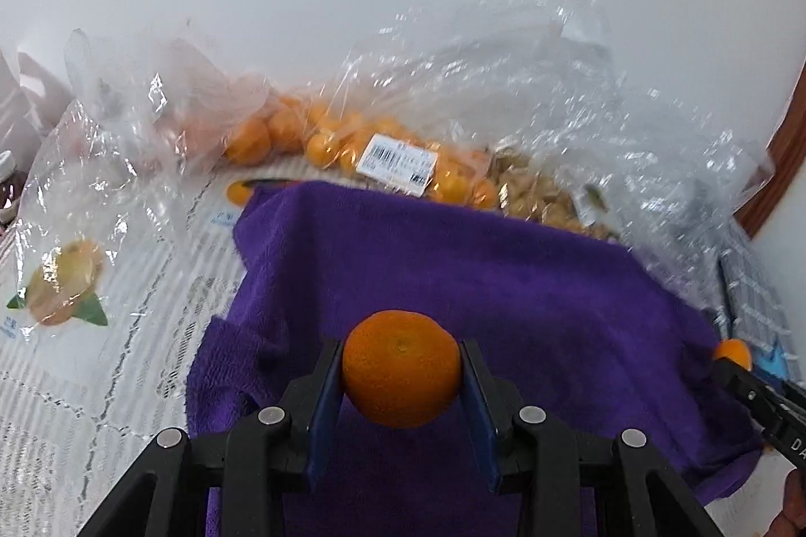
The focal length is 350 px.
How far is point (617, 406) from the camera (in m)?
0.173
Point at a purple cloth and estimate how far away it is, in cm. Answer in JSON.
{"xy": [401, 520], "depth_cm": 11.1}
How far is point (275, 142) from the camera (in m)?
0.276
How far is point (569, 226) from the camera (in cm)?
27.3
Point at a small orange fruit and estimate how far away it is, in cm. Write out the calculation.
Pixel: (401, 361)
Endpoints: (342, 368), (460, 368)
Span in pixels = 460 - 342 = 118 px
Actual span ≈ 3.7 cm
Depth = focal length * actual span / span in pixels = 350 * 3.7 / 118 = 11.0 cm
